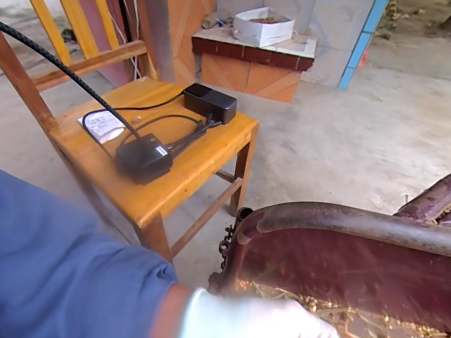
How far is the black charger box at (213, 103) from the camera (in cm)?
58.5
